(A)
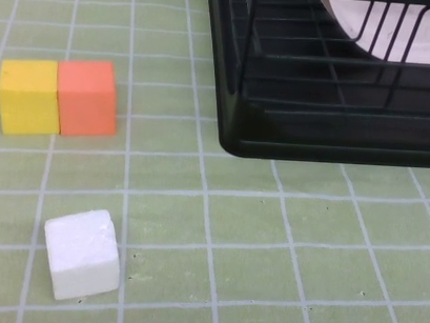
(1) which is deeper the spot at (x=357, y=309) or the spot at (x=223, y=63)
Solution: spot at (x=223, y=63)
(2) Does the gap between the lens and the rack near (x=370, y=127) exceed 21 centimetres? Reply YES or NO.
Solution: YES.
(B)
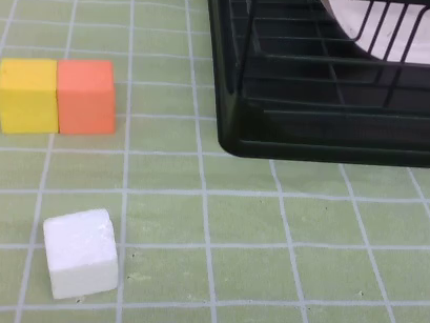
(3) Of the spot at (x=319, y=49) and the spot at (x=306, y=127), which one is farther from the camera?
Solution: spot at (x=319, y=49)
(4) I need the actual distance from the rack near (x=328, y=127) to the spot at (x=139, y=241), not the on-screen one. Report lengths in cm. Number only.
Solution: 14.8
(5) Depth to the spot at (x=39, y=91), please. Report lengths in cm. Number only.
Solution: 40.8
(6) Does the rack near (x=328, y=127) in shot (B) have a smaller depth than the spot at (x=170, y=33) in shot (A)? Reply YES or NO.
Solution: YES.
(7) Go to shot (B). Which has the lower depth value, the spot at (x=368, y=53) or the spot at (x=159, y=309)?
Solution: spot at (x=159, y=309)
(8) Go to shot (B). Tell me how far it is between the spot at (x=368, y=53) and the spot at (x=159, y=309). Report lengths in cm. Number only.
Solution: 28.8
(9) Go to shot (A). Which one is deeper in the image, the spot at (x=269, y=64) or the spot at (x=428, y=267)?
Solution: spot at (x=269, y=64)
